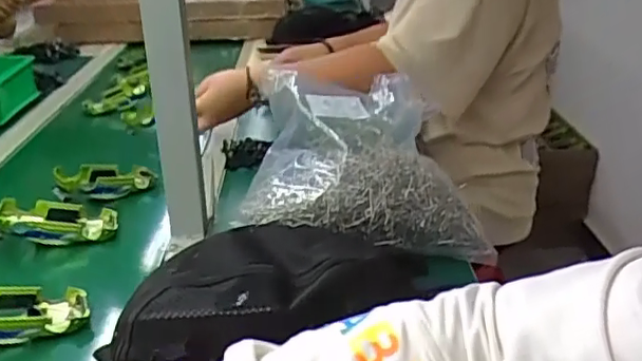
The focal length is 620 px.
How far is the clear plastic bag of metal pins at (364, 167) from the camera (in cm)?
77.8
